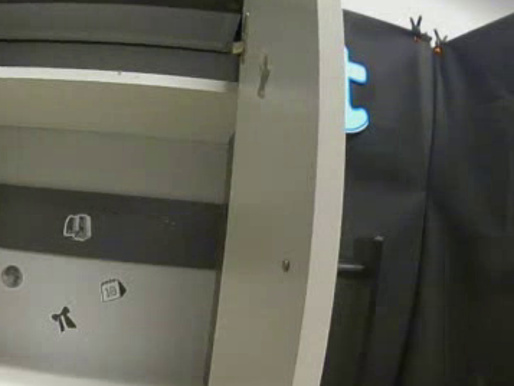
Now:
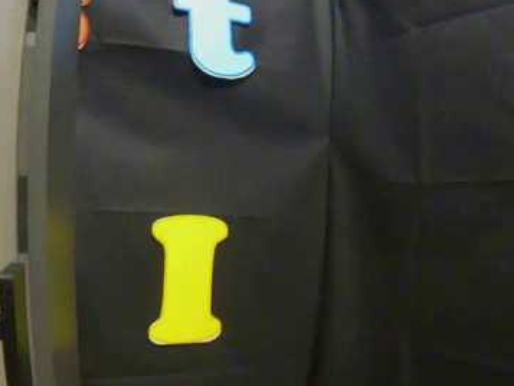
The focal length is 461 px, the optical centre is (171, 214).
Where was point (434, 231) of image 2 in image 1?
[513, 276]
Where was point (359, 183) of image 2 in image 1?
[451, 232]
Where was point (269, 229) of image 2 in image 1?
[371, 271]
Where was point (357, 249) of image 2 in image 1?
[445, 291]
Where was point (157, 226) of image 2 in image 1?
hidden
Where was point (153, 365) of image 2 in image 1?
hidden
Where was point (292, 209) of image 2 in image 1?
[391, 252]
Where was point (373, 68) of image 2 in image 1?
[470, 129]
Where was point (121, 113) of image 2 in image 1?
hidden
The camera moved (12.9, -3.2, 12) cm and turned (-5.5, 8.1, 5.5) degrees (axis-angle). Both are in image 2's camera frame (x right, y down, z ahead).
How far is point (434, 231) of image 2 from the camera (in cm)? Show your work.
Same point in image 1: (513, 276)
Lens distortion: too large to triangulate
Depth by eye ≈ 79.1 cm
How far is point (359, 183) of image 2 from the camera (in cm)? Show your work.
Same point in image 1: (451, 232)
Lens distortion: too large to triangulate
Depth by eye ≈ 99.3 cm
